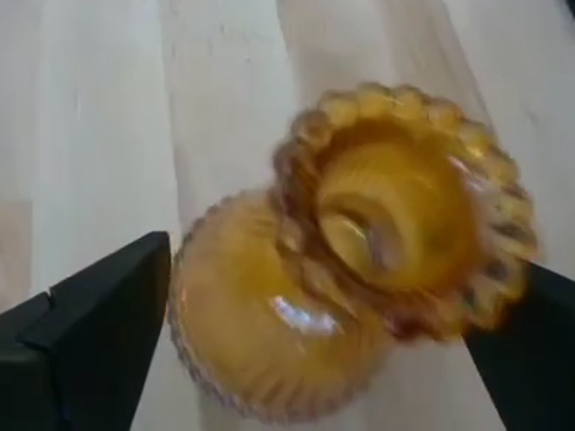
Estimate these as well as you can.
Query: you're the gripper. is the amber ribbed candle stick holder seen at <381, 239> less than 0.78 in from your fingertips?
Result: no
